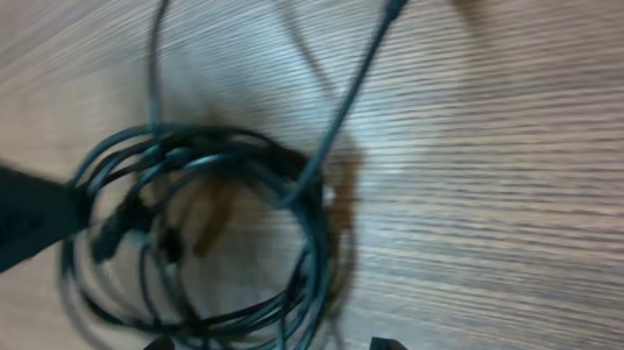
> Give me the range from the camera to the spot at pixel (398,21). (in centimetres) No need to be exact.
18 centimetres
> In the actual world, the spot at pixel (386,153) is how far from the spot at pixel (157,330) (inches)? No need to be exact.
7 inches
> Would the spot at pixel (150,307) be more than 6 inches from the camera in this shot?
yes
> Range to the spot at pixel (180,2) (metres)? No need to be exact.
0.25 metres
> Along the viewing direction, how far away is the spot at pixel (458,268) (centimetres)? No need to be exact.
17 centimetres
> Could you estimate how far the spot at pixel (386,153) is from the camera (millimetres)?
183 millimetres
